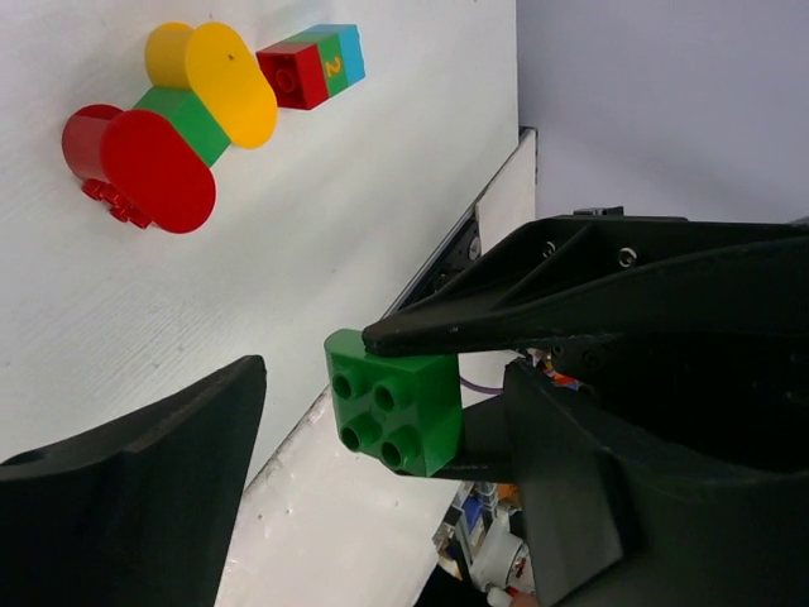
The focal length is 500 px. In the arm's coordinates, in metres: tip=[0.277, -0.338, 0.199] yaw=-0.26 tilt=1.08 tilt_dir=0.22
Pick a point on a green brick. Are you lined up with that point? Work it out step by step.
Green brick: at (395, 404)
Where the gripper would land, going straight down: (381, 367)
Gap right in the picture ≈ -0.015 m (as if seen from straight overhead; perspective puts the point's pixel right of the landing spot)
Gap up in the picture ≈ 0.001 m
Picture right, in the arm's axes = (cos(yaw), sin(yaw)) = (cos(-0.26), sin(-0.26)) = (0.966, -0.257)
Picture up, in the arm's axes = (-sin(yaw), cos(yaw)) = (0.257, 0.966)
Move = gap right · picture right + gap up · picture up = -0.015 · (0.966, -0.257) + 0.001 · (0.257, 0.966) = (-0.014, 0.005) m
New position = tip + move = (0.277, -0.338) + (-0.014, 0.005) = (0.263, -0.333) m
Distance to move = √((-0.014)² + 0.005²) = 0.015 m
Lined up (within 0.02 m)? 0.015 < 0.02, so yes
